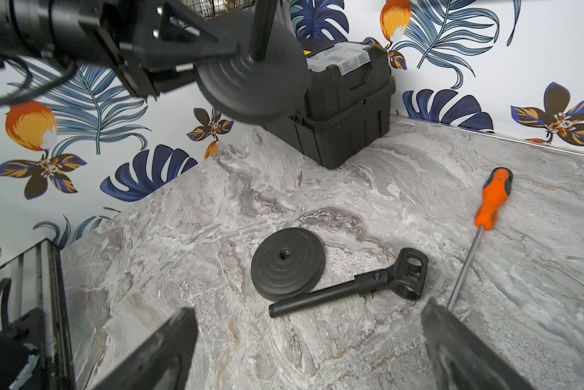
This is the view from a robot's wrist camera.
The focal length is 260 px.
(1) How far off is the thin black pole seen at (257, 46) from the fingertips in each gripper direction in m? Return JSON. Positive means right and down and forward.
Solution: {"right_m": -0.053, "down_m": -0.080, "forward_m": 0.191}
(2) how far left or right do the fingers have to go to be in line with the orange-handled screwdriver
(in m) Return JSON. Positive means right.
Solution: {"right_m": 0.266}
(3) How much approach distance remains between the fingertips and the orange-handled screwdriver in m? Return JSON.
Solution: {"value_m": 0.269}
